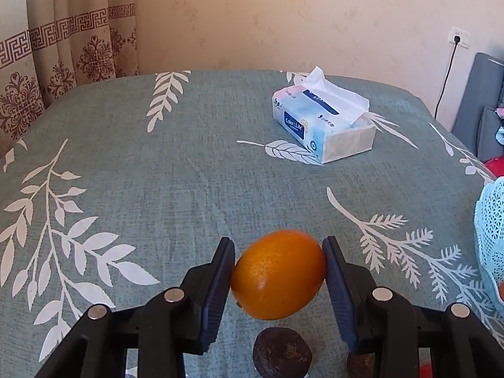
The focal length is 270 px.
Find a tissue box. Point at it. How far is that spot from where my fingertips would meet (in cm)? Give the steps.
Where the fingertips would meet: at (277, 245), depth ≈ 13.1 cm
Tissue box: at (315, 124), depth ≈ 31.1 cm
Forward = object depth − fingertip depth = 31.1 − 13.1 = 18.0 cm
Right of the fingertips ≈ 4.5 cm
Down from the fingertips ≈ -9.5 cm
Total distance = √(forward² + right² + down²) = √(18.0² + 4.5² + (-9.5)²) = 20.8 cm
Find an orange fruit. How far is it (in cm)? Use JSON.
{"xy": [279, 273], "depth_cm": 10.2}
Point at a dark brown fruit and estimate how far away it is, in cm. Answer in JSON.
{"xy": [281, 356], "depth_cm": 13.7}
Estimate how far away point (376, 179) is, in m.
0.311
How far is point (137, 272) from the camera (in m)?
0.190
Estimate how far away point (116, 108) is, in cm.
37.2
